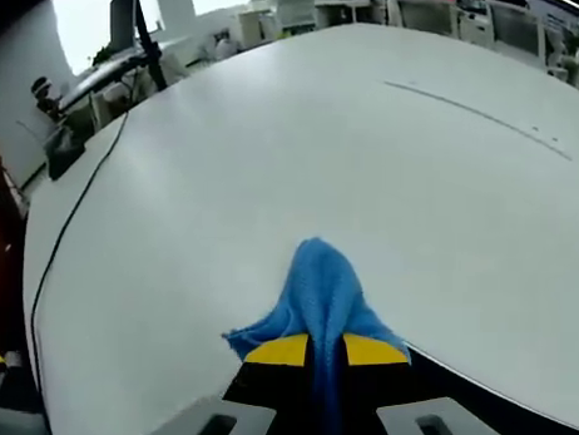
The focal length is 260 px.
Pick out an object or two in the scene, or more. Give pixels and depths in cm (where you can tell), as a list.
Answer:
- white table (397, 187): 19.4 cm
- thin black cable (57, 245)
- blue cleaning cloth (320, 293): 11.6 cm
- mirror (498, 401)

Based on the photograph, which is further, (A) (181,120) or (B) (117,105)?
(B) (117,105)

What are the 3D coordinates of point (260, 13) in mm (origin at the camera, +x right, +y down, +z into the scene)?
(-517, -3066, 3124)

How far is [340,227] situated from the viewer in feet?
0.584

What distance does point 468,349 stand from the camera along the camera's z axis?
107 mm

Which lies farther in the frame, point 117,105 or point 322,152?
point 117,105

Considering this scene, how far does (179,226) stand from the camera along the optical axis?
205 millimetres

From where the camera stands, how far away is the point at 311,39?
0.620 m

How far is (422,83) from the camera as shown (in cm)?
33.2

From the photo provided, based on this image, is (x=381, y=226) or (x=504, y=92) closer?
(x=381, y=226)

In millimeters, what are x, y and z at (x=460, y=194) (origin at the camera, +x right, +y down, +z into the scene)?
(134, -18, 178)

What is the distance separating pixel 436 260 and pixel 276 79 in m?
0.378

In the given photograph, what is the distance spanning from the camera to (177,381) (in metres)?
0.123

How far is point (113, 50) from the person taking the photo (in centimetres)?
59.1

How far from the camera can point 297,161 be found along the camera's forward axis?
0.770 ft

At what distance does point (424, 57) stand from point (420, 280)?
0.520 m

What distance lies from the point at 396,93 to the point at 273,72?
0.776 feet

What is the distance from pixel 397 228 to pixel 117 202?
0.277m
